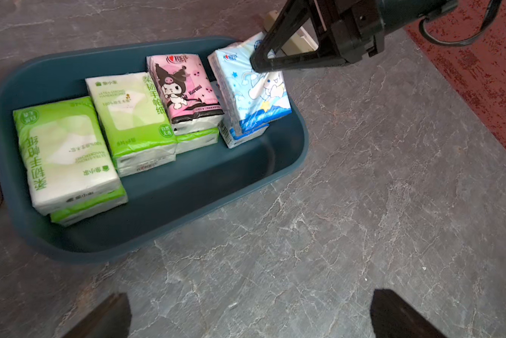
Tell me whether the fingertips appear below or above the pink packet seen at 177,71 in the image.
Below
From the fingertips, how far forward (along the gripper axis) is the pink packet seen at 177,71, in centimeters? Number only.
19.8
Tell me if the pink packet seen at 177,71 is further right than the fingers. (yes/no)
No
